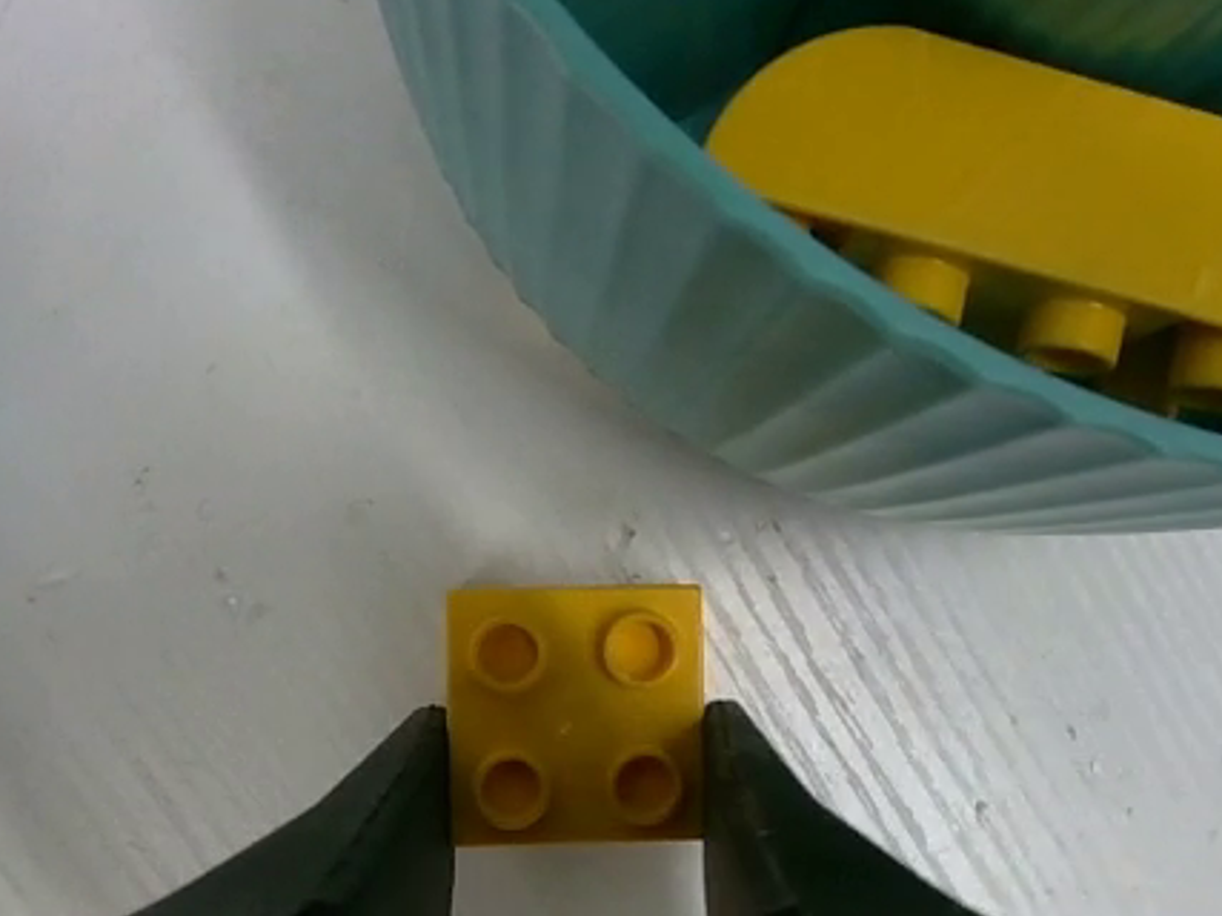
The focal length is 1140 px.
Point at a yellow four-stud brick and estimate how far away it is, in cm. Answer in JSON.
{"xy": [576, 717], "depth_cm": 13.5}
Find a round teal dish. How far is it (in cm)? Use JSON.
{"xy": [648, 267], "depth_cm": 8.1}
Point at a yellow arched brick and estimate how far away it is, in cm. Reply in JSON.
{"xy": [1034, 178], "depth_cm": 10.0}
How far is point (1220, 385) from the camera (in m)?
0.105
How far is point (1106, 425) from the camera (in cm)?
6.4
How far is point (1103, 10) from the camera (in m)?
0.096
